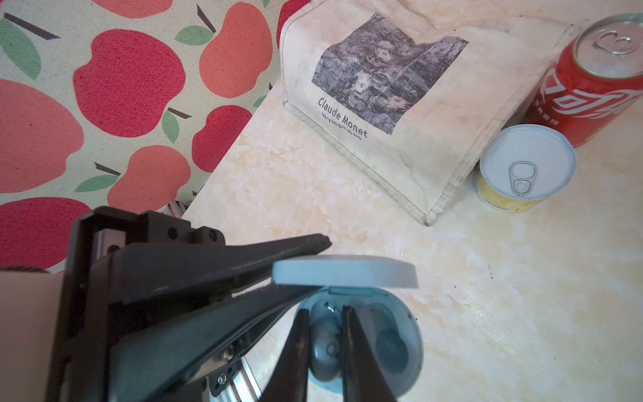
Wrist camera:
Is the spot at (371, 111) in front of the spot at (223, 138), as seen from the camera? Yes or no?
yes
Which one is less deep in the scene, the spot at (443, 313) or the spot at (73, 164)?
the spot at (443, 313)
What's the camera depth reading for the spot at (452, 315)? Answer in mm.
roughly 268 mm
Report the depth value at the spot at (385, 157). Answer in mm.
roughly 309 mm
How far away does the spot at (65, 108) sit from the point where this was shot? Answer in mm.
roughly 367 mm
